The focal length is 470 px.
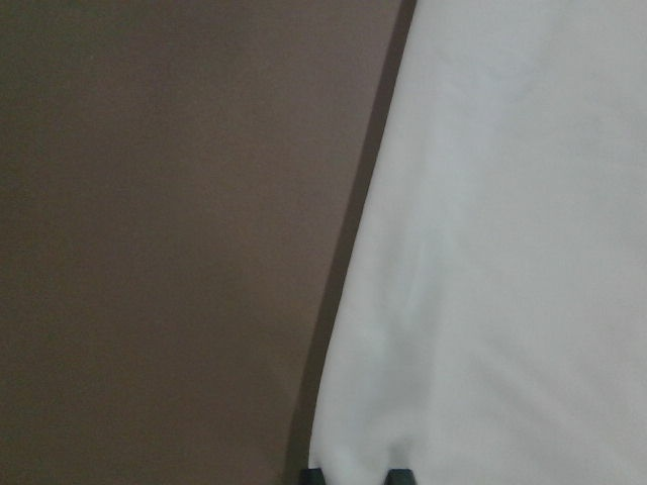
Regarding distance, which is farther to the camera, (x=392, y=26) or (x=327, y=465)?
(x=392, y=26)

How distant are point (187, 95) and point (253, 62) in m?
0.03

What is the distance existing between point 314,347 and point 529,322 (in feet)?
0.26

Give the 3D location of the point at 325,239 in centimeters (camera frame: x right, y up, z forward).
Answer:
(0.0, 0.2, 16.7)

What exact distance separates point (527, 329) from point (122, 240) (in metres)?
0.15

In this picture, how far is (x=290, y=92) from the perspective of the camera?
0.17 meters

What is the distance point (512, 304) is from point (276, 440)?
96 mm

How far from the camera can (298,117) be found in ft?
0.56

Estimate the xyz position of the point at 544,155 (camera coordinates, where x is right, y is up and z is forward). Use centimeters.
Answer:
(8.3, 3.4, 17.7)

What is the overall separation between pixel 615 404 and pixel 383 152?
0.411 ft

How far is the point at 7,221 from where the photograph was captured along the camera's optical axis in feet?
0.52

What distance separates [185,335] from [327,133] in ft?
0.28

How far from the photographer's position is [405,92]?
0.17 m

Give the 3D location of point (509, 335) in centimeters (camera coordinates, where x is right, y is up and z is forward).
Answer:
(6.7, -3.3, 17.0)

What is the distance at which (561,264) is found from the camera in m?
0.17

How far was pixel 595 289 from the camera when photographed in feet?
0.57

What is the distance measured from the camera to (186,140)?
0.542 feet

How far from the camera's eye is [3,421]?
0.15m

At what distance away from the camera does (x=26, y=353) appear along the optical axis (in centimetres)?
15.5
